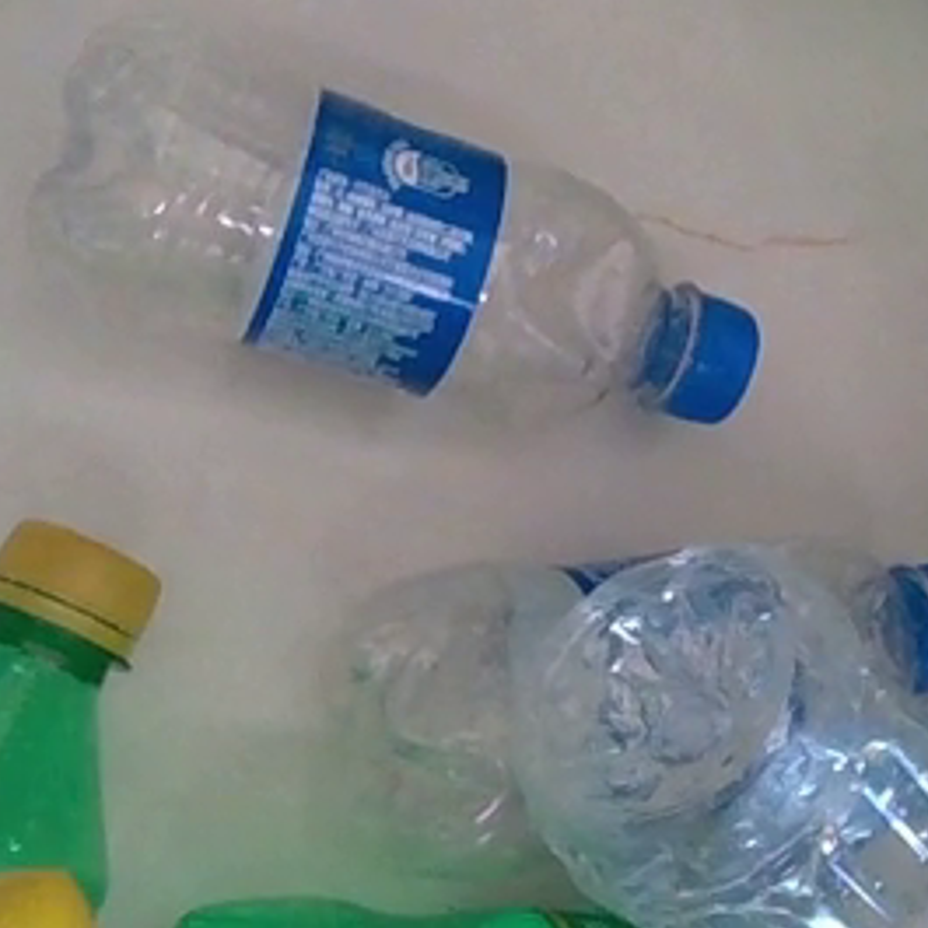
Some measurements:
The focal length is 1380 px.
**Question:** To find the blue cap located at x=702, y=344 in a copy of this photo flipped top-to-bottom, should you look on the left or right?
[a] left [b] right
**Answer:** b

**Question:** Which side of centre would the blue cap located at x=702, y=344 appear on in a copy of this photo wrongly mirrored left-to-right once, right or left?
[a] right [b] left
**Answer:** b

